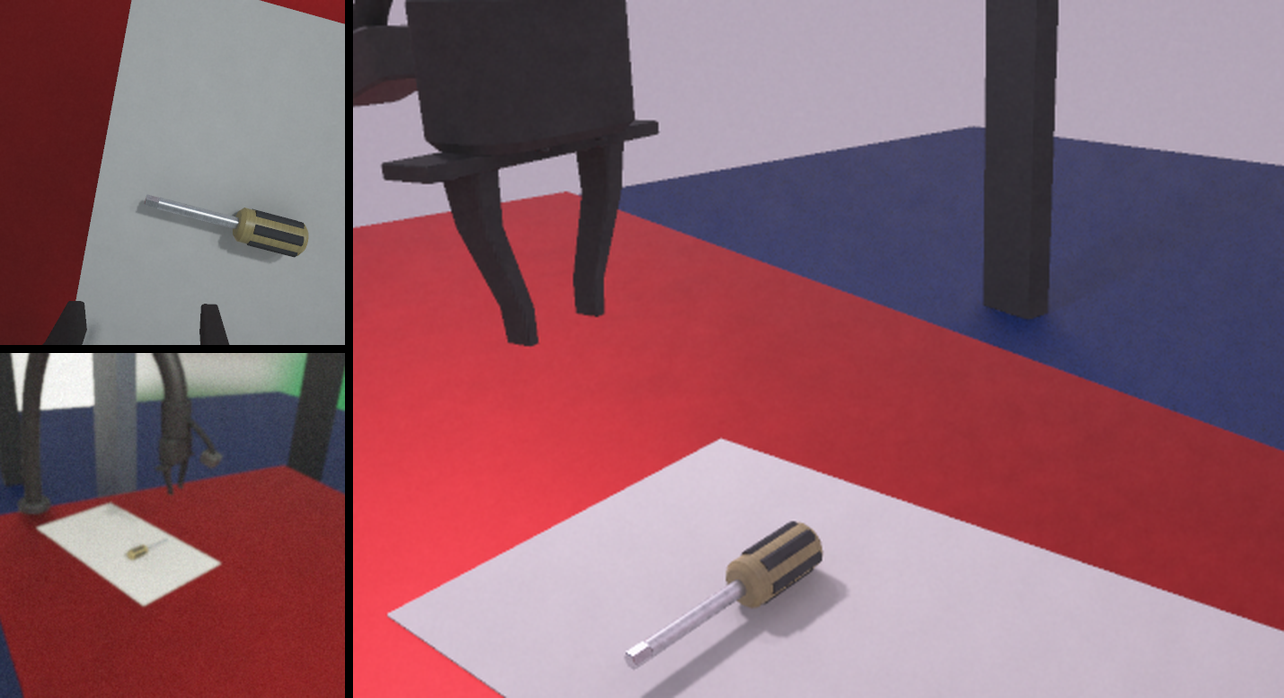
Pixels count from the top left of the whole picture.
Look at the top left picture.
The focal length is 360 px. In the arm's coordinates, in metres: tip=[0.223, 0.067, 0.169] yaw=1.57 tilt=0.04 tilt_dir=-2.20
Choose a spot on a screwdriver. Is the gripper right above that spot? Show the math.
Screwdriver: at (246, 225)
Where the gripper would land: (171, 156)
Error right in the image ≈ 0.055 m
Error up in the image ≈ -0.041 m
Image right, in the arm's axes = (cos(yaw), sin(yaw)) = (cos(1.57), sin(1.57)) = (0.001, 1.000)
Image up, in the arm's axes = (-sin(yaw), cos(yaw)) = (-1.000, 0.001)
Move = error right × image right + error up × image up = 0.055 × (0.001, 1.000) + (-0.041) × (-1.000, 0.001) = (0.041, 0.055) m
New position = tip + move = (0.223, 0.067) + (0.041, 0.055) = (0.264, 0.122) m
Length of the move = √(0.041² + 0.055²) = 0.069 m
Lined up (within 0.02 m)? 0.069 ≥ 0.02, so no
